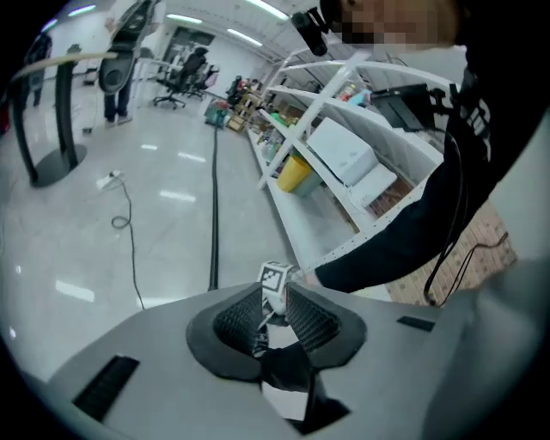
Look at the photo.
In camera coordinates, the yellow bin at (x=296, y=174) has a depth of 108.5 cm.
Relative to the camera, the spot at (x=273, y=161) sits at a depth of 121.2 cm.
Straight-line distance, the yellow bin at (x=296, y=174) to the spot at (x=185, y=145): 123.7 cm.
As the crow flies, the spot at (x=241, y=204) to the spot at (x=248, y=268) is 54.1 cm.
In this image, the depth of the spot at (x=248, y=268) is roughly 76.2 cm.
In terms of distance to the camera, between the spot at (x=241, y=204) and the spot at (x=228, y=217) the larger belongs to the spot at (x=241, y=204).
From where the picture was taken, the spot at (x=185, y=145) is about 112.7 cm away.
